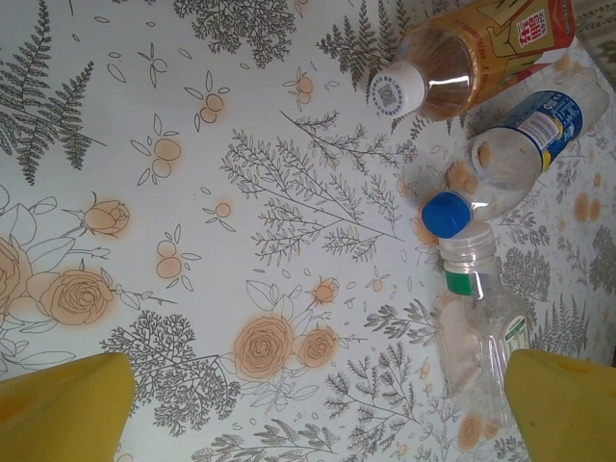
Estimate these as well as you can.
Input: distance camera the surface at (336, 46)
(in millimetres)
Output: 245 mm or so.
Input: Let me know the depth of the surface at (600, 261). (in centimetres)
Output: Roughly 51.1 cm.
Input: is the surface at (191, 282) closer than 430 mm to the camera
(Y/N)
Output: Y
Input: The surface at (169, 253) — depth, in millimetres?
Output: Roughly 197 mm from the viewpoint.
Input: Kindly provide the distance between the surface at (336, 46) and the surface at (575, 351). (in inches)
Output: Somewhere around 19.5 in.
